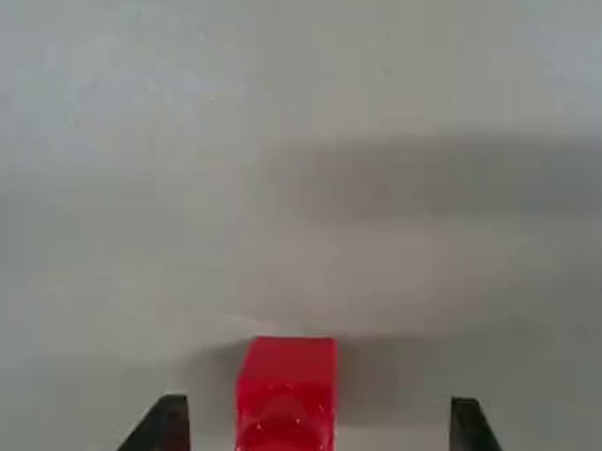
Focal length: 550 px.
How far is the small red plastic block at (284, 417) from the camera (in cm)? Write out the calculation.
True size ≈ 2.9 cm
Edge pixels: (238, 417), (335, 417)
Size in pixels = 335 − 238 = 97 px
Distance = focal length × true size / size in pixels = 550 × 2.9 / 97 = 16.4 cm
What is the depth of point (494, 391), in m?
0.208
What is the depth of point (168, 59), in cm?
17.9
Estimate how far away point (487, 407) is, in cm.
20.9
